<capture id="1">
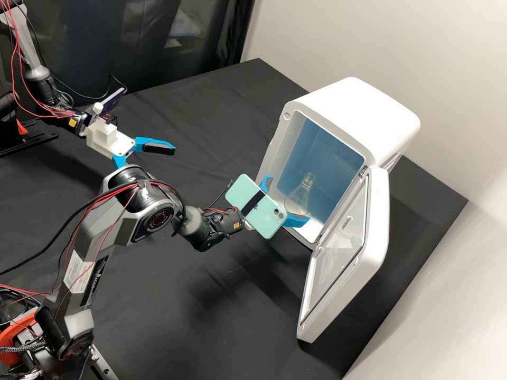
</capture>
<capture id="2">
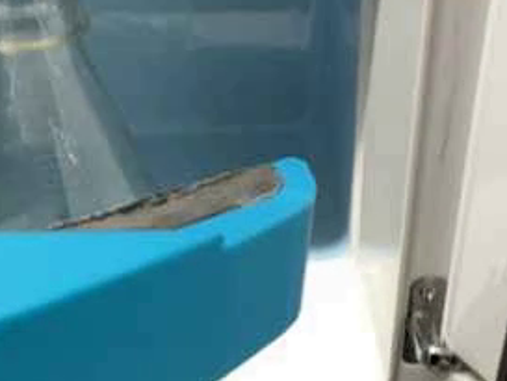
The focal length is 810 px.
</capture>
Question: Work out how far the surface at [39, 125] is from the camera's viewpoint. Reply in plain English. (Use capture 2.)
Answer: Depth: 0.256 m.

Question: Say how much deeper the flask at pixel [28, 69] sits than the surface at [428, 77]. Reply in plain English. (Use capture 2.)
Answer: The gap is 0.040 m.

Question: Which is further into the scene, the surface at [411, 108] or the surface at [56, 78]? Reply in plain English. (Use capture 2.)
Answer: The farther one is the surface at [56, 78].

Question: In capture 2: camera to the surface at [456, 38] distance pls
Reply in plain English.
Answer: About 0.203 m.

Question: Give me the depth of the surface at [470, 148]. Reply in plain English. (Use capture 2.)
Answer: I'd say 0.208 m.

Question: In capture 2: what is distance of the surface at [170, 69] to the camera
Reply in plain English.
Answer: Somewhere near 0.423 m.

